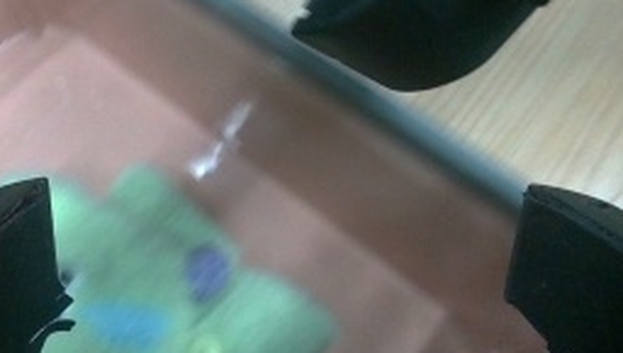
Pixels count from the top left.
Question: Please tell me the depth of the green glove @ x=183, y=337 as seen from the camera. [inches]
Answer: Estimated at 6 in.

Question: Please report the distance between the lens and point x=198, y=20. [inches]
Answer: About 6 in from the camera.

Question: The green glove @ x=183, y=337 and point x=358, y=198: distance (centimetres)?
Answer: I get 7 cm.

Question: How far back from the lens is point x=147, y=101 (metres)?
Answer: Point x=147, y=101 sits about 0.22 m away.

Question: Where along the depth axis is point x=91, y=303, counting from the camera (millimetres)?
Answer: It's roughly 147 mm from the lens.

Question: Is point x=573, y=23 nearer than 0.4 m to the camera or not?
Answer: yep

